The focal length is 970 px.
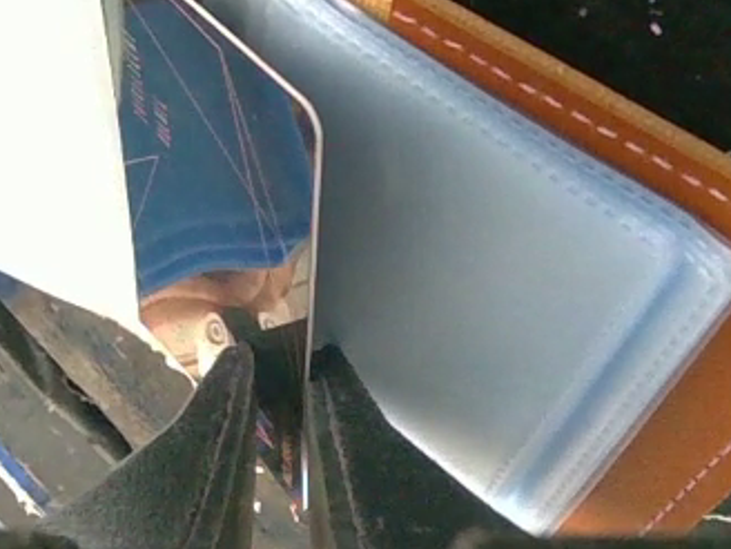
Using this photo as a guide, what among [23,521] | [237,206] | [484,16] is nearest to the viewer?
[484,16]

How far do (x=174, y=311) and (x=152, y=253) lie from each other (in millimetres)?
11

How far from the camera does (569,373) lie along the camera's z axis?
0.390 ft

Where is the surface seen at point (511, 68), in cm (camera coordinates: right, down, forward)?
(1.5, -2.2, 10.2)

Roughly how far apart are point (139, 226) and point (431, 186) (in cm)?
5.4

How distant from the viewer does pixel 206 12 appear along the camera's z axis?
0.399ft

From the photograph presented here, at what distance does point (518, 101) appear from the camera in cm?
10.4

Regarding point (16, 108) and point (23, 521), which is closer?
point (16, 108)

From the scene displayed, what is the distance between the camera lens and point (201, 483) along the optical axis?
91mm

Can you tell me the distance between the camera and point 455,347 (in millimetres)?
127

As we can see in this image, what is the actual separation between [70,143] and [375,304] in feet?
0.18

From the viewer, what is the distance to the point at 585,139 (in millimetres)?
102

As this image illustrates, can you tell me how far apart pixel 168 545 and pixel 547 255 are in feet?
0.18

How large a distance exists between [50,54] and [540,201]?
0.244ft

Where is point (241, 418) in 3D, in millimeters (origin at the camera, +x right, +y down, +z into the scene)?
(-15, 17, 117)

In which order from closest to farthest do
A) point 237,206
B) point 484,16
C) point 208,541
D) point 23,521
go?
point 208,541 → point 484,16 → point 237,206 → point 23,521

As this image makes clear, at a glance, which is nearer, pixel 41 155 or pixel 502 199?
pixel 502 199

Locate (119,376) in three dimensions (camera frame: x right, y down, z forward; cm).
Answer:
(-5.8, 2.4, 22.6)

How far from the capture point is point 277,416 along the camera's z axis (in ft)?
0.49

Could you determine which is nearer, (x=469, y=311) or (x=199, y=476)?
(x=199, y=476)

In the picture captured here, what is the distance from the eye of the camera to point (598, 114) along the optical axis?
0.10 m

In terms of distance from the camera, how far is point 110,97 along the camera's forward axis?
0.13m
